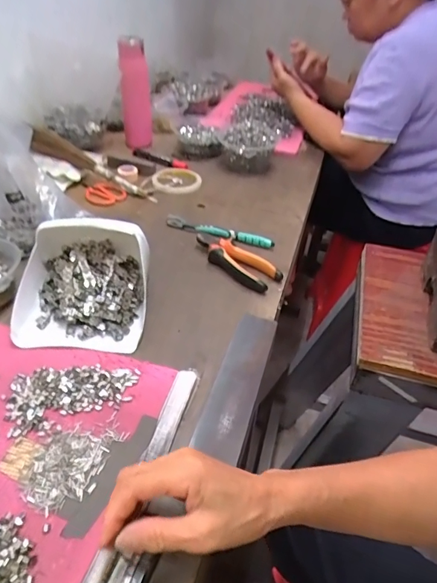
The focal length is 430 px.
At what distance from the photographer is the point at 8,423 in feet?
1.36

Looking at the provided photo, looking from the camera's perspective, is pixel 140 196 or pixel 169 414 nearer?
pixel 169 414

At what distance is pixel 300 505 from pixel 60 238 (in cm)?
45.8

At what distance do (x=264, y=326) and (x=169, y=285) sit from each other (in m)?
0.14

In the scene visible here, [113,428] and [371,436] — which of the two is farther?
[371,436]

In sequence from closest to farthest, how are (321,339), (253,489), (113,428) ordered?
1. (253,489)
2. (113,428)
3. (321,339)

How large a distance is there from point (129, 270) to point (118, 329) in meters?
0.10

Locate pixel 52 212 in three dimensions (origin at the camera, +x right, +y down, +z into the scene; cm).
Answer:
(-25.8, -12.4, 67.3)

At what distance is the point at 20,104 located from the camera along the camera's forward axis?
0.95 meters

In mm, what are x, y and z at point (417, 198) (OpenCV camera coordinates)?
(508, -237, 1099)

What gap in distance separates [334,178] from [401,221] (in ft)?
0.74

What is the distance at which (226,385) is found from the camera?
1.553ft

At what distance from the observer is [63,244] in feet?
1.98

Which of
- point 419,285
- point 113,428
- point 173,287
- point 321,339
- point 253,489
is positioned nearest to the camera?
point 253,489

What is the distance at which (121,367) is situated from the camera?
1.560 feet

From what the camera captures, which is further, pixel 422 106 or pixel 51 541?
pixel 422 106

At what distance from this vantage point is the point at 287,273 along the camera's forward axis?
653 mm

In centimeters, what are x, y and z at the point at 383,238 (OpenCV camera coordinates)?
(48.4, -15.7, 126.7)

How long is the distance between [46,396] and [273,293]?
0.32 metres

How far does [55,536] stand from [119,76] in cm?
85.0

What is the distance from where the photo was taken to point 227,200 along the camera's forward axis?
0.85m

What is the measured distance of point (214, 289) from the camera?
607 mm

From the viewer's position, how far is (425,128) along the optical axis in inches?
40.76
